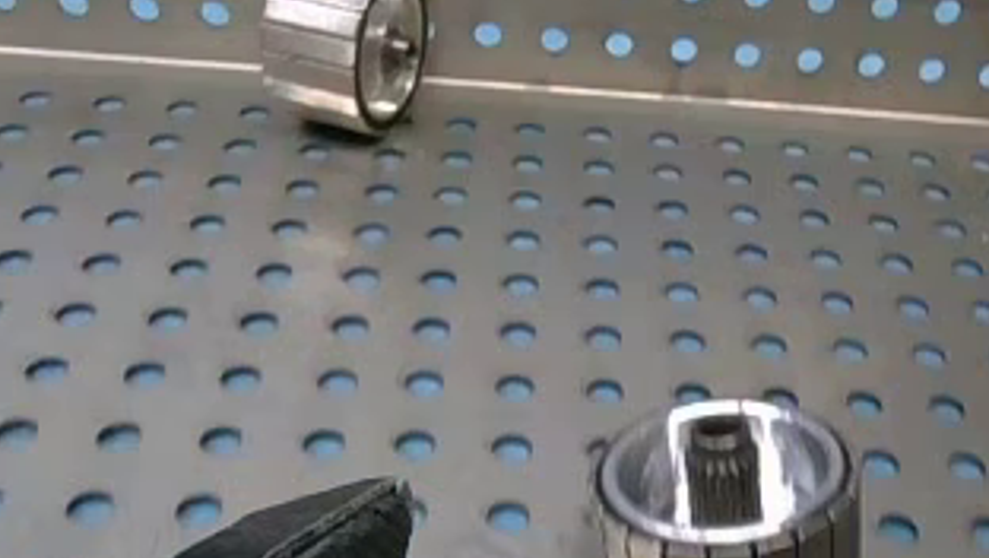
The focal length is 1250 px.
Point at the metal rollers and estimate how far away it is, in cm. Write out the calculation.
Position in the image: (727, 540)
Edge pixels: (602, 555), (861, 532)
Apparent size = sqrt((861 - 602)^2 + (555 - 532)^2) = 260 px
Real size: about 3.3 cm
Depth = focal length * real size / apparent size = 1250 * 3.3 / 260 = 15.9 cm
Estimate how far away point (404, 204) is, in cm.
23.7
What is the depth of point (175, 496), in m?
0.17
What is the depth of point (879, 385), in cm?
21.0
